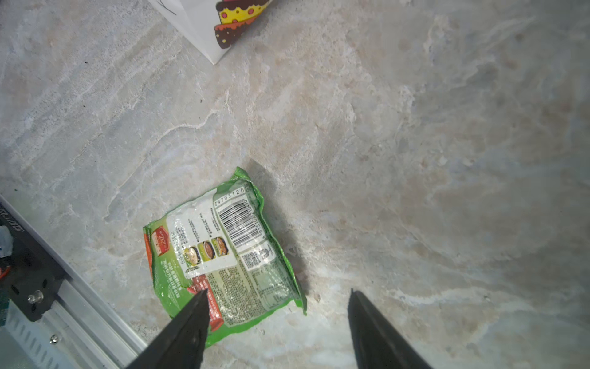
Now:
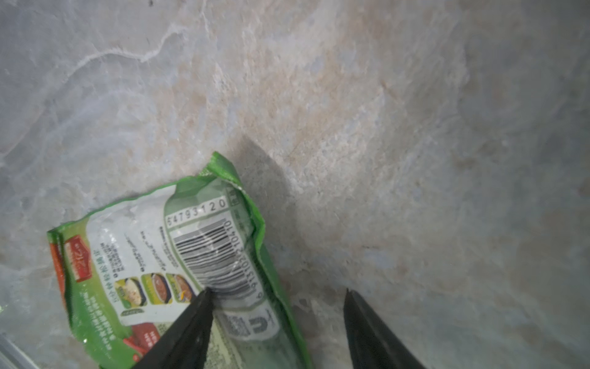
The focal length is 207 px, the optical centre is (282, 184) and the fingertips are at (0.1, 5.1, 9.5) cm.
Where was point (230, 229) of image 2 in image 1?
[246, 203]
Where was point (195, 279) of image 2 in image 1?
[228, 236]
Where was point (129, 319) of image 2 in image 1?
[190, 273]
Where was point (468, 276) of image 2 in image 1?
[378, 219]
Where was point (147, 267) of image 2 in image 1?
[200, 238]
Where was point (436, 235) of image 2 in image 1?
[357, 198]
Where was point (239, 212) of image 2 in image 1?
[251, 195]
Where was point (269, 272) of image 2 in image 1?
[268, 228]
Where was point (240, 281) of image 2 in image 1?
[252, 229]
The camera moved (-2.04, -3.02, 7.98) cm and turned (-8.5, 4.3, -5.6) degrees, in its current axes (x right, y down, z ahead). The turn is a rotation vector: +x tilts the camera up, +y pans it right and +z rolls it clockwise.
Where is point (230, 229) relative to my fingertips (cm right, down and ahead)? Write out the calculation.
Match in image 1: (246, 203)
Lens distortion: small
Without the rotation = (246, 203) rotated by (8.5, -4.3, 5.6) degrees = (230, 168)
Shift in y = 168 − 229 = -61 px
Pixels from centre = 168 − 184 = -16 px
Depth = (focal length × move down − pixels from centre × move ahead) / shift = (207 × (-3.02) − (-16) × 7.98) / (-61) = (-625.14 − (-127.68)) / (-61) = -497.46 / (-61) = 8.2 cm
Right of the camera ≈ -2.0 cm
Down from the camera ≈ 1.6 cm
Offset = (right, down, depth) − fingertips = (-2.0, 1.6, 8.2) − (0.1, 5.1, 9.5) = (-2.1, -3.5, -1.3) cm
Is that point where the fingertips would close? no
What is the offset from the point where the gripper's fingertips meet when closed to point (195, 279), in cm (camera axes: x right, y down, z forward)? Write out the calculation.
Match in image 1: (228, 236)
Lens distortion: small
Without the rotation = (228, 236) rotated by (8.5, -4.3, 5.6) degrees = (209, 199)
Shift in y = 199 − 279 = -80 px
Pixels from centre = 199 − 184 = 15 px
Depth = (focal length × move down − pixels from centre × move ahead) / shift = (207 × (-3.02) − 15 × 7.98) / (-80) = (-625.14 − 119.7) / (-80) = -744.84 / (-80) = 9.3 cm
Right of the camera ≈ -3.9 cm
Down from the camera ≈ 4.0 cm
Offset = (right, down, depth) − fingertips = (-3.9, 4.0, 9.3) − (0.1, 5.1, 9.5) = (-4.0, -1.1, -0.2) cm
Is that point where the fingertips would close? maybe
